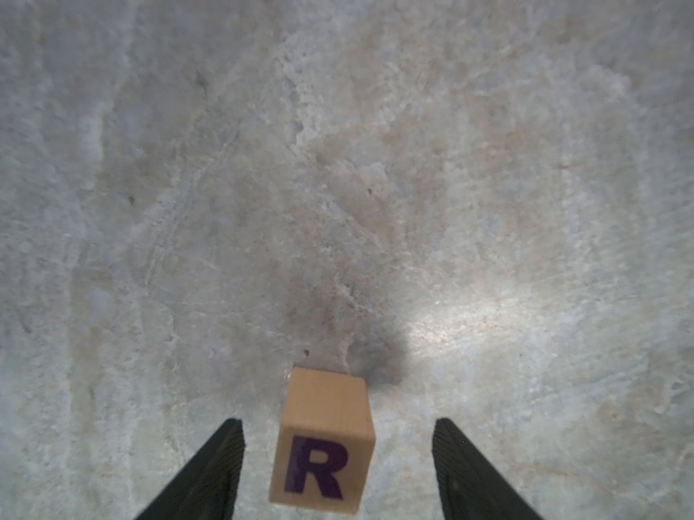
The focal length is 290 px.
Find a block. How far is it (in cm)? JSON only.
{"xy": [327, 432], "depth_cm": 8.7}
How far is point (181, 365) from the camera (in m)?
0.11
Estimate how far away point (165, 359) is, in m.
0.11
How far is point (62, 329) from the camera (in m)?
0.11
